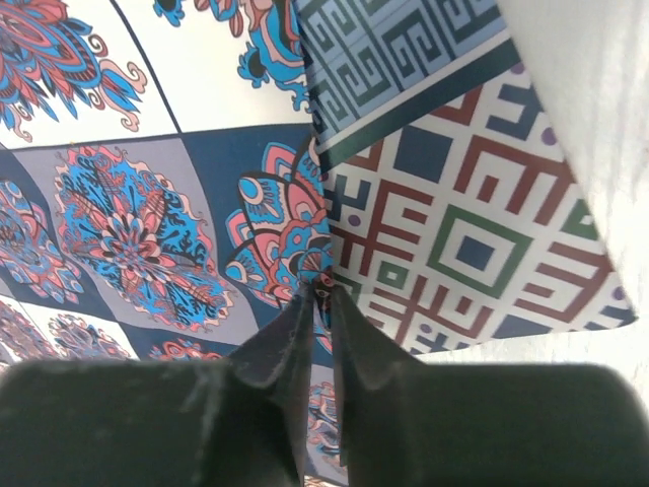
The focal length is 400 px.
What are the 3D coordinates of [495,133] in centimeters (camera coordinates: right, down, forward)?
(4.1, -2.8, 9.6)

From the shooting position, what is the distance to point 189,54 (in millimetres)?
115

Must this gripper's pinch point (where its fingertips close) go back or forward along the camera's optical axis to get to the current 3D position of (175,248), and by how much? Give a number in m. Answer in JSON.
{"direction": "forward", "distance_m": 0.024}

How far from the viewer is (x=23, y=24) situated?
13.1 centimetres

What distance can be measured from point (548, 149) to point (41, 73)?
0.17 metres

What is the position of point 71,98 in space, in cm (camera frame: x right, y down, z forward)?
(-9.5, -5.5, 14.5)

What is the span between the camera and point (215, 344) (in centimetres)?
21.3

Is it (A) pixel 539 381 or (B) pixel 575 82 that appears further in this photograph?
(B) pixel 575 82

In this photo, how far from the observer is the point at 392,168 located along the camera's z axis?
0.366ft

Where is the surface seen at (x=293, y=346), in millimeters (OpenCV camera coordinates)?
(-7, 22, 87)

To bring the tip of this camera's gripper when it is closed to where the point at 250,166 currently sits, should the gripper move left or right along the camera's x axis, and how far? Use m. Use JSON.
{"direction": "left", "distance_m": 0.023}

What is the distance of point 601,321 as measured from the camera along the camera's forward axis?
0.373 ft

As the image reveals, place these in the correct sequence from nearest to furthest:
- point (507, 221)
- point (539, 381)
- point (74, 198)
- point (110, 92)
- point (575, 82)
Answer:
point (539, 381) < point (575, 82) < point (507, 221) < point (110, 92) < point (74, 198)

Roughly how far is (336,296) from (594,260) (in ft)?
0.24

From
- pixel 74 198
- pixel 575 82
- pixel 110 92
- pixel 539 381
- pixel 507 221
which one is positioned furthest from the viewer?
pixel 74 198

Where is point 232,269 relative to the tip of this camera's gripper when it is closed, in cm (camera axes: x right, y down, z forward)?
(-3.8, -0.8, 1.7)

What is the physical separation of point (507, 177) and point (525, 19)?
0.04 metres

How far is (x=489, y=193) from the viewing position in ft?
0.34

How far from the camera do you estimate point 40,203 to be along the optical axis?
7.86 inches

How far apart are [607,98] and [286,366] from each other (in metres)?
0.09

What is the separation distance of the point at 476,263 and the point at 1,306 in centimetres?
37.6

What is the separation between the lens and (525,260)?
0.11m

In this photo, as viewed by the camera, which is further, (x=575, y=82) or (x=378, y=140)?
(x=378, y=140)

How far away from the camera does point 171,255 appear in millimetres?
178

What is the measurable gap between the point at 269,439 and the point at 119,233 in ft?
0.55

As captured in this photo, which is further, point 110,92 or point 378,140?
point 110,92

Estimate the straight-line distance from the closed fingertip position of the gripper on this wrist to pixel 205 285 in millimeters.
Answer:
63
